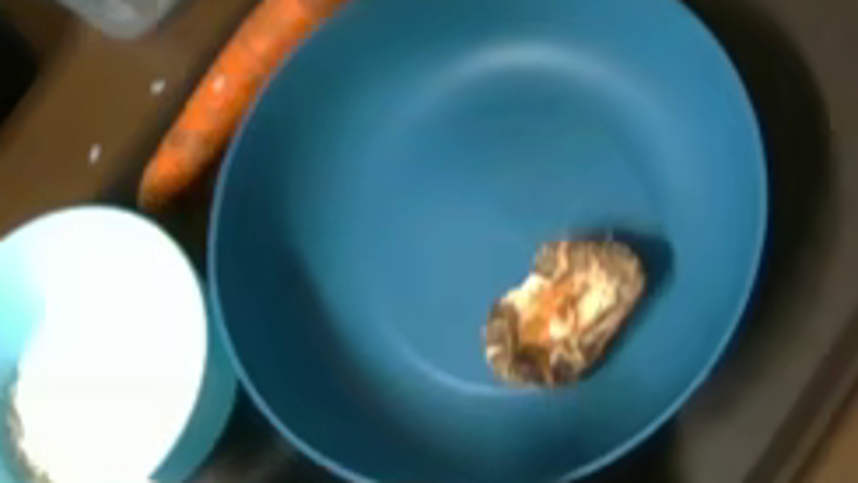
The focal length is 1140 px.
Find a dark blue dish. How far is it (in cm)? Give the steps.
Position in the image: (509, 110)
Opposite edges: (211, 225), (765, 225)
Size in the image = 765 - 211 = 554 px
True size: about 20.1 cm
Depth = focal length * true size / size in the image = 1140 * 20.1 / 554 = 41.4 cm
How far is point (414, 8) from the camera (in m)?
0.44
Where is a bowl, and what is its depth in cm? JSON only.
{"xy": [71, 309], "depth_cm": 45.1}
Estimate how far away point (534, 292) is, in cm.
41.2
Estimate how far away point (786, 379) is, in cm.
40.0
